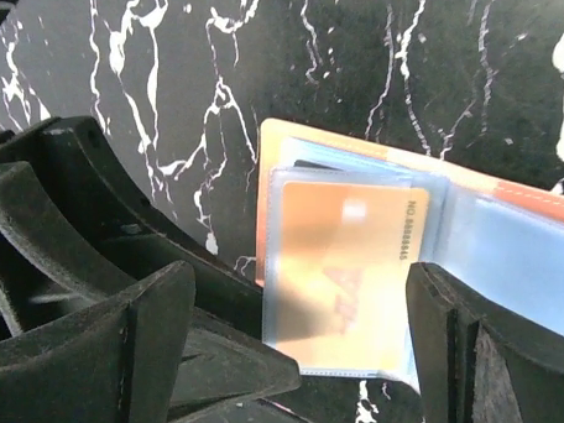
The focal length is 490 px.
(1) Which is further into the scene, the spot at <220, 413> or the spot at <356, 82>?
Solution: That would be the spot at <220, 413>.
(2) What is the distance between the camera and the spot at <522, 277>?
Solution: It's 0.16 m away.
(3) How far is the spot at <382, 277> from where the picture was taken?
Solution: The spot at <382, 277> sits about 0.19 m away.
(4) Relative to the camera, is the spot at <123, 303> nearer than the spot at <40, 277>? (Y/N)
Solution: Y.
